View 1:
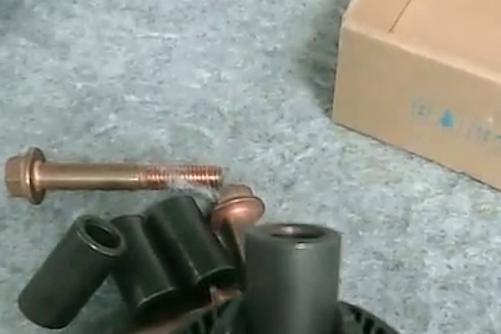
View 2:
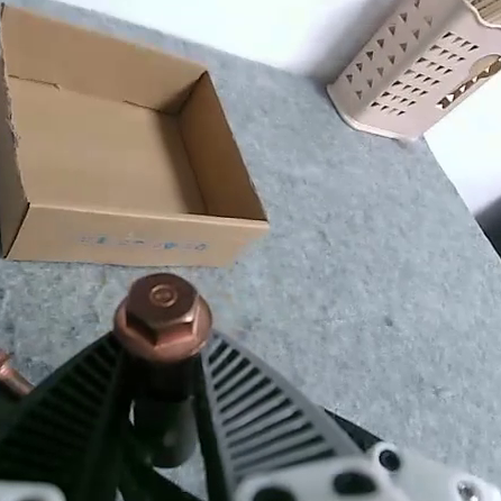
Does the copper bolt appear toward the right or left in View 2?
Left
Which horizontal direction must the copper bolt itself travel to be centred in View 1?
Right
